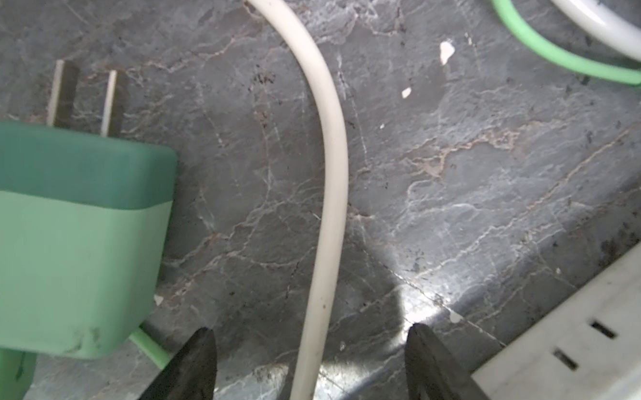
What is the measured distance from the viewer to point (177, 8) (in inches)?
3.39

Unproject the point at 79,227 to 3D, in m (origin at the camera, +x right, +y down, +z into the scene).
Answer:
(-0.051, 0.005, 0.067)

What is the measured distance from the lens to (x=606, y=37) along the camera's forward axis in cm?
9.3

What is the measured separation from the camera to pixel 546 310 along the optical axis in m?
0.11

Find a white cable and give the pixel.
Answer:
(331,170)

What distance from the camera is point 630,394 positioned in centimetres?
8.3

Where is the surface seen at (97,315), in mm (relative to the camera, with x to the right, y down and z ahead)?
(-48, 23, 71)

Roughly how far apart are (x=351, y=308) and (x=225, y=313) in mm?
39

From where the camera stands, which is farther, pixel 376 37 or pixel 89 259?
pixel 376 37

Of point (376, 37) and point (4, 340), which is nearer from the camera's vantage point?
point (4, 340)

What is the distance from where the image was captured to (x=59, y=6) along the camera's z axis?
0.274ft

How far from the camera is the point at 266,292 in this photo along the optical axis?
0.339ft

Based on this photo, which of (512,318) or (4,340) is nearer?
(4,340)

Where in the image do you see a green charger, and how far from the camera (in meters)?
(51, 241), 0.067 meters

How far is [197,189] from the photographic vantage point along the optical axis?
0.10 meters

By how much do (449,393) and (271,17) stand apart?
0.10 m

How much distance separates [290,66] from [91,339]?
3.10 inches

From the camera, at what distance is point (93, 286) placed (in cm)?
7.0

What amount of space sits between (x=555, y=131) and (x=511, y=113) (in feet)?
0.05
